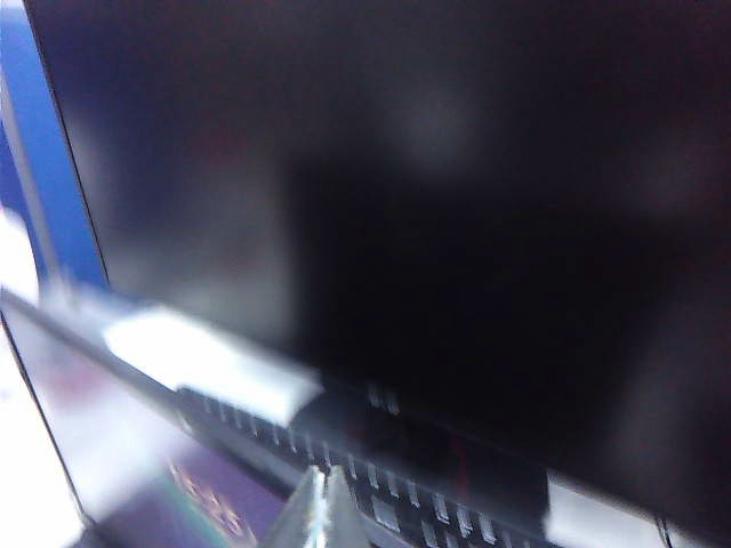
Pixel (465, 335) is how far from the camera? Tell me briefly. The z-distance from the camera to pixel (465, 335) is 32.1 centimeters.
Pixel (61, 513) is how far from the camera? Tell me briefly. The z-distance from the camera to pixel (61, 513) is 43.5 centimeters.
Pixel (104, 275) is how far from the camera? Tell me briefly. The z-distance from the camera to pixel (104, 275) is 50.3 centimeters.
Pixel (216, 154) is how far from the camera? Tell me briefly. The z-distance from the camera to pixel (216, 154) is 35.2 centimeters.
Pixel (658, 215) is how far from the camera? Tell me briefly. The z-distance from the camera to pixel (658, 215) is 23.6 centimeters.
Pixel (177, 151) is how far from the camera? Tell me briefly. The z-distance from the camera to pixel (177, 151) is 36.9 centimeters.
